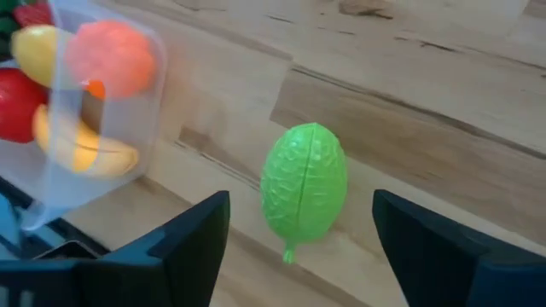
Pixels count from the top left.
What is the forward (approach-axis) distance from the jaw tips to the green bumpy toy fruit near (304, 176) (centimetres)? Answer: 3.6 cm from the fingertips.
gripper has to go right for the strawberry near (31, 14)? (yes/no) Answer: no
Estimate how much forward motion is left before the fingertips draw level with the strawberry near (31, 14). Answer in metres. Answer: Around 0.131 m forward.
